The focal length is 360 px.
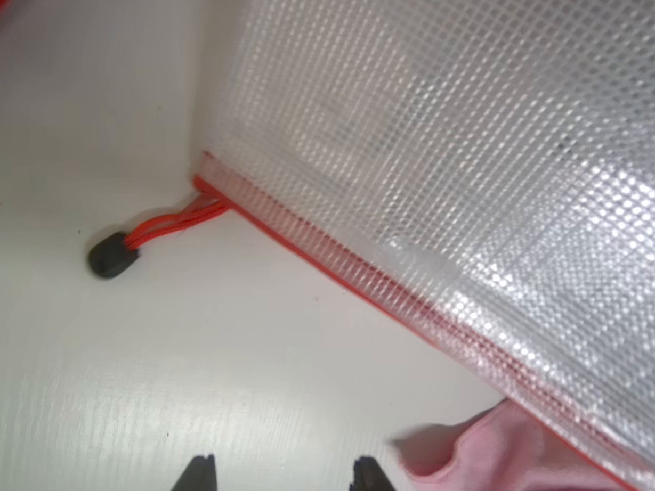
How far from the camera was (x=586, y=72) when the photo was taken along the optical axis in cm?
11.2

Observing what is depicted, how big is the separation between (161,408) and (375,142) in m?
0.15

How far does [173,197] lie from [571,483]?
0.32 m

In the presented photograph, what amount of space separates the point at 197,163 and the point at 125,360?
0.09 meters

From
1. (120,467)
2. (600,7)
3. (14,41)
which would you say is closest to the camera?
(600,7)

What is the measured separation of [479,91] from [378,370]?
0.16 m

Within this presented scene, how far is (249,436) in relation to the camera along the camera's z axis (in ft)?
0.62

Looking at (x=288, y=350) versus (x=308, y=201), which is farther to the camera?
(x=288, y=350)

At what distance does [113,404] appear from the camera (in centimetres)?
15.4

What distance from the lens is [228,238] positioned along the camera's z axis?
0.573 ft

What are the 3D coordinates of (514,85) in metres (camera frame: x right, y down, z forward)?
(0.054, -0.044, 0.117)

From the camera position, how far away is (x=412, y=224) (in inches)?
5.53

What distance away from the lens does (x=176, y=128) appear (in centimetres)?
15.9

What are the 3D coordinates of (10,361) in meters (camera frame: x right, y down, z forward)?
(-0.134, 0.046, 0.133)

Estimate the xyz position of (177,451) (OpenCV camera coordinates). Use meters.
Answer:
(-0.078, 0.100, 0.170)

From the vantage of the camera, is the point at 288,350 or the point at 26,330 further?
the point at 288,350

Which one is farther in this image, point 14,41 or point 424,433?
point 424,433

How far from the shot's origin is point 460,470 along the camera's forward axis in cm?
25.4

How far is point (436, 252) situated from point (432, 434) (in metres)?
0.17

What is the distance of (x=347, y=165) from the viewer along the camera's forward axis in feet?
0.46

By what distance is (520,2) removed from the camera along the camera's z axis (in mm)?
111

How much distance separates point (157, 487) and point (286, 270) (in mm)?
124

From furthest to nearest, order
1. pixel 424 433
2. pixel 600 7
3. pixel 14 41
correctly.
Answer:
1. pixel 424 433
2. pixel 14 41
3. pixel 600 7
